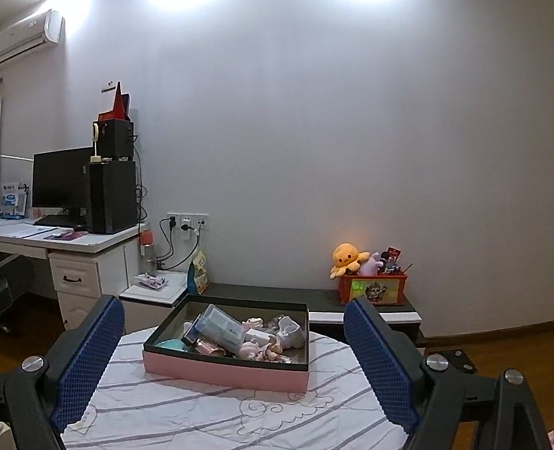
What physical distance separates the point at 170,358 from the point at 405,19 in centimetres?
190.5

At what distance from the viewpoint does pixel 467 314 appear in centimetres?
164.4

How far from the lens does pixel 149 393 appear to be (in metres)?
0.40

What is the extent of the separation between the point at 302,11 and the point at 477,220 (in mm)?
1521

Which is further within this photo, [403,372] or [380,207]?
[380,207]

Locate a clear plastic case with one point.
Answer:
[221,323]

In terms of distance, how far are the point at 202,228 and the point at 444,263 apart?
1382mm

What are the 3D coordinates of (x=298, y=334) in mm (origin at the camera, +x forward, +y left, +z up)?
(555, -44, -203)

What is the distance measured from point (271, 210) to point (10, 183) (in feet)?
6.41

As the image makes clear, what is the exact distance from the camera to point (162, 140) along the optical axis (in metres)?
1.58

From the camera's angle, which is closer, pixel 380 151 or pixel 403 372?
pixel 403 372

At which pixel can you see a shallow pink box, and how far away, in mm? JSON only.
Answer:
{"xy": [221, 369], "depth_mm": 448}

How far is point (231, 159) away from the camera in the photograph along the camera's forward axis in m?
1.58

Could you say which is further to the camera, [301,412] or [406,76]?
[406,76]

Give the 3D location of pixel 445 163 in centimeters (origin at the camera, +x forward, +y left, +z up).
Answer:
(150.8, -93.0, 32.2)

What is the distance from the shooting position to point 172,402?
39.4 cm

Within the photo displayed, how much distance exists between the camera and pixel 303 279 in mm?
1661

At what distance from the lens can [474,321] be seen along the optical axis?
5.410 feet

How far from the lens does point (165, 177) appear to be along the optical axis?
1.62m
